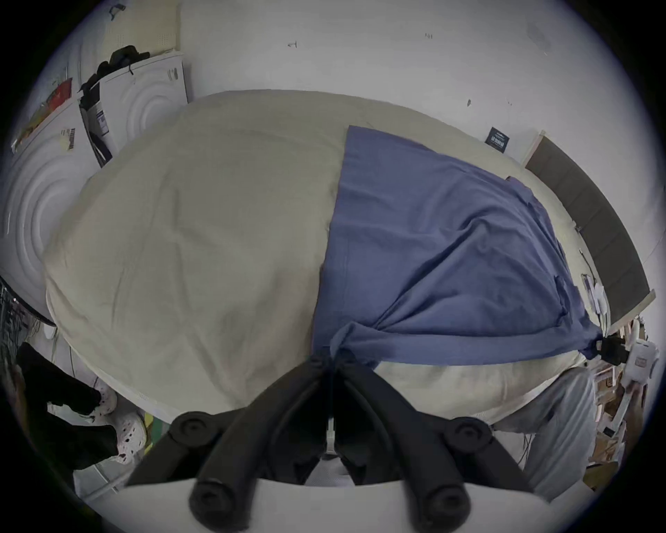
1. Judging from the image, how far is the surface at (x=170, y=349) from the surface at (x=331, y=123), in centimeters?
49.7 cm
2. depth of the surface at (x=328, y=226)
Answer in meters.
0.204 m
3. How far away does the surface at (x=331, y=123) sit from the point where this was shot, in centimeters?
37.6 cm
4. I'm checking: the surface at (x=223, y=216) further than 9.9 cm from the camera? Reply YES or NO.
YES
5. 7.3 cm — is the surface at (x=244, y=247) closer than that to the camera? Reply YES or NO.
NO
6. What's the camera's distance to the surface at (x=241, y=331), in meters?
0.144 m
